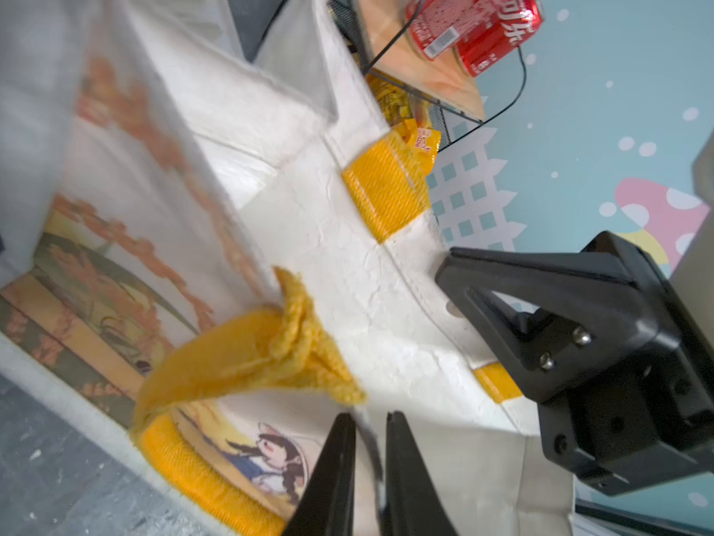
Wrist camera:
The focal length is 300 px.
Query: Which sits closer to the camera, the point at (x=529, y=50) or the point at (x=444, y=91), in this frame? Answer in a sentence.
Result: The point at (x=444, y=91) is closer.
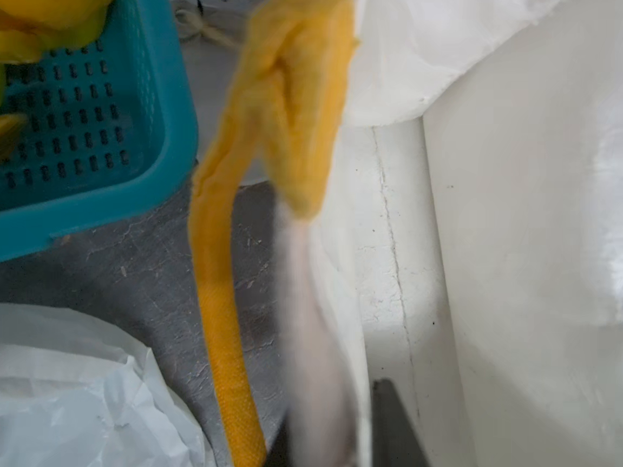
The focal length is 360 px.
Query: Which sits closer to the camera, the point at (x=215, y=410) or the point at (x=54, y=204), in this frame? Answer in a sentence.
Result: The point at (x=54, y=204) is closer.
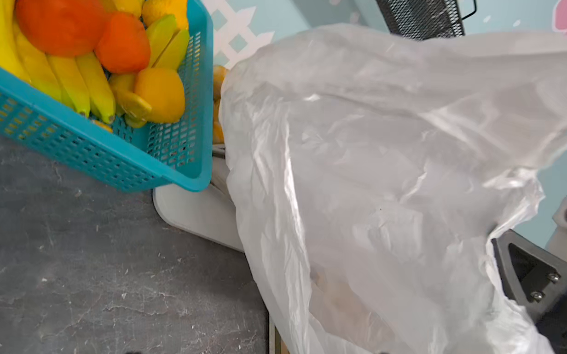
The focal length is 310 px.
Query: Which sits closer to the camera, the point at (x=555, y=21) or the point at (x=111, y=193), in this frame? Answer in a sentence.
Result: The point at (x=111, y=193) is closer.
